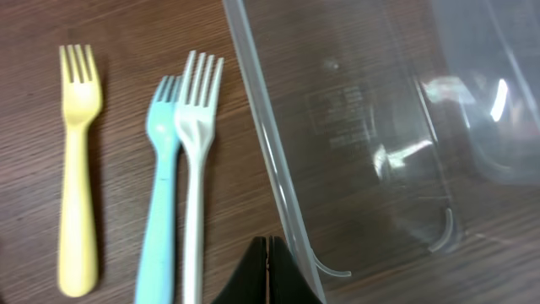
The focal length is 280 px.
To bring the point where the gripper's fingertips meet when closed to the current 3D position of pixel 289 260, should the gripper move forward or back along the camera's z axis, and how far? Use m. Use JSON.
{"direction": "back", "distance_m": 0.021}

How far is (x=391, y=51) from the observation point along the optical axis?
202 mm

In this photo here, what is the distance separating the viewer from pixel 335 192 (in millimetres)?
184

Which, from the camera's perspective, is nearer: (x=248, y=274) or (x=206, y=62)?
(x=248, y=274)

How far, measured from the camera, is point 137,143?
0.610 feet

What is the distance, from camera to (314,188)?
0.18 m

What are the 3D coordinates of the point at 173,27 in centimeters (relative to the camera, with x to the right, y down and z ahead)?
(-7.2, -9.2, 20.1)

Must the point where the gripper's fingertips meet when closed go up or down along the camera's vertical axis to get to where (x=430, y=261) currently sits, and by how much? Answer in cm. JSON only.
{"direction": "down", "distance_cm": 3.8}

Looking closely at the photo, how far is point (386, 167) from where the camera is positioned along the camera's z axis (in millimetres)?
188

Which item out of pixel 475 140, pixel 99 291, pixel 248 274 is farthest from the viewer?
pixel 475 140

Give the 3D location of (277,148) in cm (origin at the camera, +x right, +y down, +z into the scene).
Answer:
(0.5, -0.3, 18.7)

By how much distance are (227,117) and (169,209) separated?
0.07 m

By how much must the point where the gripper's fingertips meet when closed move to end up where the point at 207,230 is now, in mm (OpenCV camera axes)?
(-39, 17, 82)

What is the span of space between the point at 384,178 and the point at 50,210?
0.22m

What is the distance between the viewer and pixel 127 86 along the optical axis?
0.631 ft

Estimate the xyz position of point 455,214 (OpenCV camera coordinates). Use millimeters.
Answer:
(125, 42, 184)

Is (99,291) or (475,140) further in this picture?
(475,140)

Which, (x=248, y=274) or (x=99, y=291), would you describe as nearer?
(x=248, y=274)

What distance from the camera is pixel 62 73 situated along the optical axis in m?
0.19

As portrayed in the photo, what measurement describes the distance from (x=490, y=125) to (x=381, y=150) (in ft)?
0.27

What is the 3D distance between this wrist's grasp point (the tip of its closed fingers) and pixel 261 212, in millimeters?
85

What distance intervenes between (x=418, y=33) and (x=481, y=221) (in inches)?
5.59

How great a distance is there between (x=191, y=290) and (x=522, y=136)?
0.815ft

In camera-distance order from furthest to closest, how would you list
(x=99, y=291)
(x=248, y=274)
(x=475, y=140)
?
(x=475, y=140), (x=99, y=291), (x=248, y=274)

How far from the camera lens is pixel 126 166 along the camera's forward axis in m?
0.18

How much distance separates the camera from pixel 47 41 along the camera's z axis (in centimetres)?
19.6

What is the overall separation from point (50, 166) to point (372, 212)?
0.715ft
